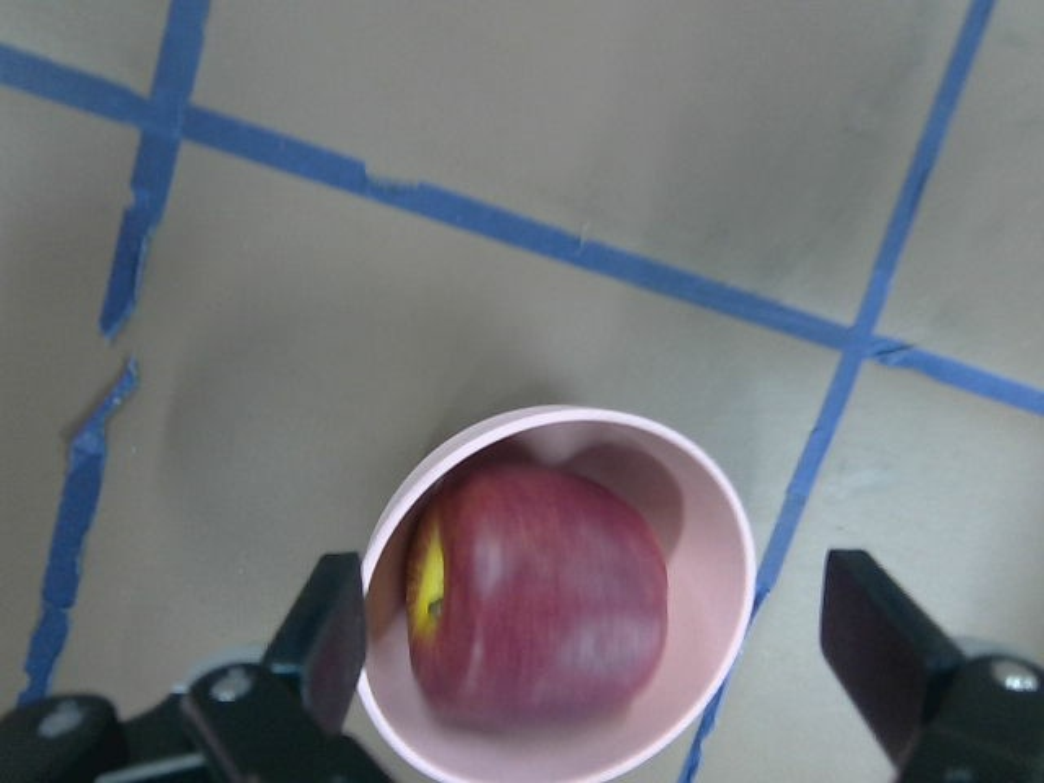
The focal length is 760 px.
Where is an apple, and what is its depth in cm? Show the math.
Position in the image: (539, 575)
Opposite edges: (406, 595), (666, 595)
Size in the image = 666 − 406 = 260 px
Real size ≈ 7.8 cm
Depth = focal length × real size ÷ size in the image = 760 × 7.8 ÷ 260 = 22.8 cm
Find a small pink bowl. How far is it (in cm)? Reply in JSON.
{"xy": [628, 452], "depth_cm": 24.3}
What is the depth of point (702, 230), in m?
0.260
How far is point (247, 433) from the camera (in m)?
0.235
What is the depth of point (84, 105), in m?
0.203
